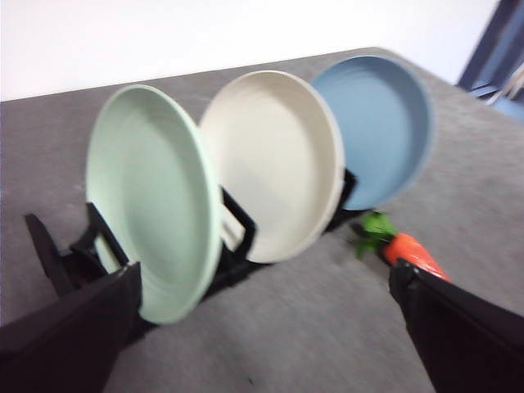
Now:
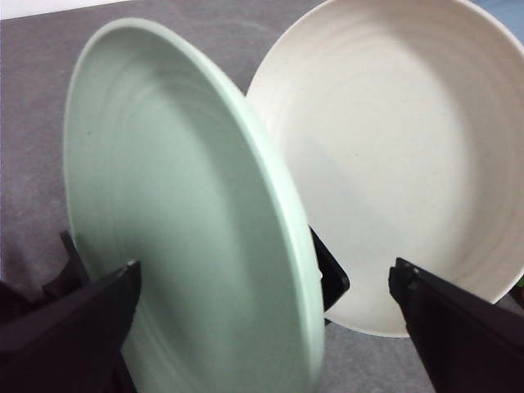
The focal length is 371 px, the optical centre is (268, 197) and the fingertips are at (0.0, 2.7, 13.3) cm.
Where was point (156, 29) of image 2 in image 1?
[149, 88]
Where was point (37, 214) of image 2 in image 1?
[58, 213]
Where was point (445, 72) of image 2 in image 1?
[299, 114]
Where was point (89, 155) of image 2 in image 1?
[104, 164]
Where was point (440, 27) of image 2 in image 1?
[293, 91]
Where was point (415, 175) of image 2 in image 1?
[291, 170]
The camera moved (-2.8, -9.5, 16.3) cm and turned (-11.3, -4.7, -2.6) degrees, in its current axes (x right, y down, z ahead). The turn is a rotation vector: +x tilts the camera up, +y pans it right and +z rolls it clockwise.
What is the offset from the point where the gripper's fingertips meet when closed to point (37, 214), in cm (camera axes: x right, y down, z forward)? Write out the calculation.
In image 1: (58, 213)
Lens distortion: small
Corrected for the turn = (58, 213) rotated by (11.3, 4.7, 2.6) degrees = (95, 132)
Disparity in y = 132 − 214 = -82 px
Pixels from centre = 132 − 197 = -65 px
Depth = (focal length × move down − pixels from centre × move ahead) ÷ disparity = (371 × (-9.5) − (-65) × 16.3) ÷ (-82) = (-3524.5 − (-1059.5)) ÷ (-82) = -2465 ÷ (-82) = 30.1 cm
Right of the camera ≈ -18.6 cm
Down from the camera ≈ 1.4 cm
From the fingertips = (right, down, depth) − fingertips = (-18.6, 1.4, 30.1) − (0.0, 2.7, 13.3) = (-18.6, -1.3, 16.8) cm
Between the fingers? no
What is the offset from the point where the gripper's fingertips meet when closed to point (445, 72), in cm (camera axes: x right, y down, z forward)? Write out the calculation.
In image 1: (299, 114)
Lens distortion: small
Corrected for the turn = (299, 114) rotated by (11.3, 4.7, 2.6) degrees = (339, 33)
Disparity in x = 339 − 445 = -106 px
Pixels from centre = 339 − 268 = 71 px
Depth = (focal length × move right − pixels from centre × move ahead) ÷ disparity = (371 × (-2.8) − 71 × 16.3) ÷ (-106) = (-1038.8 − 1157.3) ÷ (-106) = -2196.1 ÷ (-106) = 20.7 cm
Right of the camera = (x − centre x) × depth ÷ focal length = (445 − 268) × 20.7 ÷ 371 = 9.9 cm
Down from the camera = (y − centre y) × depth ÷ focal length = (72 − 197) × 20.7 ÷ 371 = -7.0 cm
From the fingertips = (right, down, depth) − fingertips = (9.9, -7.0, 20.7) − (0.0, 2.7, 13.3) = (9.9, -9.7, 7.4) cm
Between the fingers? no
